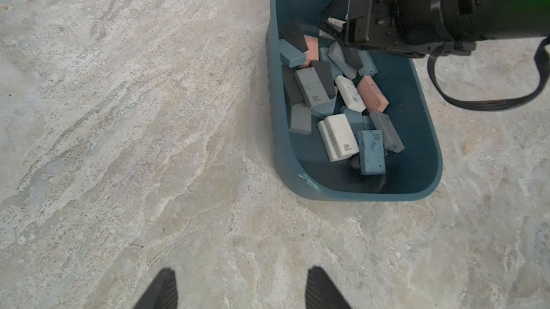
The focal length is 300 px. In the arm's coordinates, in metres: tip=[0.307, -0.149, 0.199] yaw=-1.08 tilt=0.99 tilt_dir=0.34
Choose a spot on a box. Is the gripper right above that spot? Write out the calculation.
Box: pixel (366, 195)
Going straight down, the gripper lands at: (194, 282)
Offset right in the picture: about 0.134 m
Offset up in the picture: about 0.060 m
Picture right, in the arm's axes = (cos(yaw), sin(yaw)) = (cos(-1.08), sin(-1.08)) = (0.471, -0.882)
Picture up, in the arm's axes = (-sin(yaw), cos(yaw)) = (0.882, 0.471)
Move = offset right * picture right + offset up * picture up = 0.134 * (0.471, -0.882) + 0.060 * (0.882, 0.471) = (0.116, -0.090) m
Goal = tip + move = (0.307, -0.149) + (0.116, -0.090) = (0.423, -0.239) m
Distance to move = sqrt(0.116^2 + (-0.090)^2) = 0.147 m
Lined up (within 0.02 m)? 0.147 >= 0.02, so no
